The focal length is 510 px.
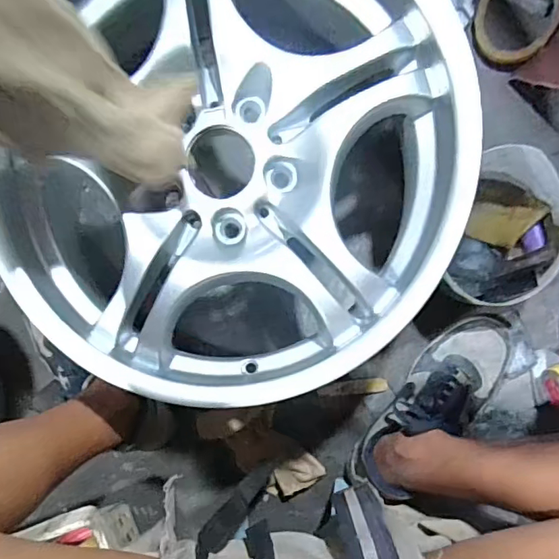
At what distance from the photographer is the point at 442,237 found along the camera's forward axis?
0.497m

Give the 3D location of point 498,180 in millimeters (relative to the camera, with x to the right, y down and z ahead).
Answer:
(257, -107, 656)

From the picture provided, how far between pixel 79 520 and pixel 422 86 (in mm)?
582

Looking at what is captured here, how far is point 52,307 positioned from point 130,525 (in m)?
0.360

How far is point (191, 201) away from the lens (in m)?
0.532

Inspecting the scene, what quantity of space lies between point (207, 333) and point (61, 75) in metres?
0.368

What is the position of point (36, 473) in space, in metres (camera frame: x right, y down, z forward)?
(-0.220, 0.176, 0.427)

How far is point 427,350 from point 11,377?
23.12 inches

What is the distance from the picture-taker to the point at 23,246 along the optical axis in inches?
20.50

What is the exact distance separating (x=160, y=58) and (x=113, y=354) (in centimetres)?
28.3

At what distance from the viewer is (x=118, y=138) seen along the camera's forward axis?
0.453 meters

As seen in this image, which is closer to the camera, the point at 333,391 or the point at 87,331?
the point at 87,331

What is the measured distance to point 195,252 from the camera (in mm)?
512

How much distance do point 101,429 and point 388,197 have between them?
44.9cm

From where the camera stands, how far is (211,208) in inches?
20.99

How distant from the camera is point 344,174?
0.689 m

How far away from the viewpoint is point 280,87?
0.534 meters

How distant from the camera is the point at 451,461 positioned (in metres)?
0.516

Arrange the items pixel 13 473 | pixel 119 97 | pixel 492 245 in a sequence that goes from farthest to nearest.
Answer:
pixel 492 245 → pixel 119 97 → pixel 13 473

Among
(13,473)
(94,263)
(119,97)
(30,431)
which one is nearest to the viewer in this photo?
(13,473)

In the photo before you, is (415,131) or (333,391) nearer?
(415,131)

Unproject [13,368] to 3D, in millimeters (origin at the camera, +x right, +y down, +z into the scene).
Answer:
(-393, 134, 726)

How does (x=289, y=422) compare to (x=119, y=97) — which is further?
(x=289, y=422)
